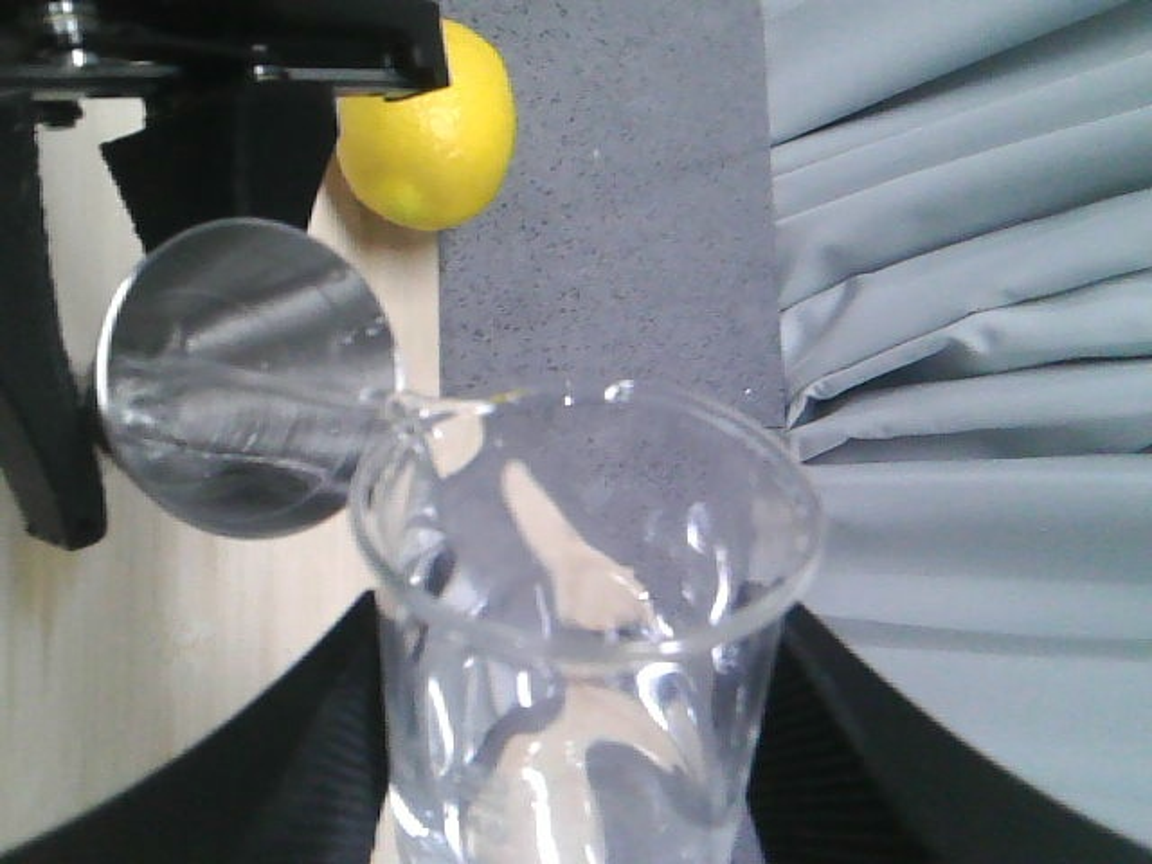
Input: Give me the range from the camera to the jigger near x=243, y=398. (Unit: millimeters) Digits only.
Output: 143
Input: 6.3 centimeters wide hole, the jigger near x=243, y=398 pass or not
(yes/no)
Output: Yes.
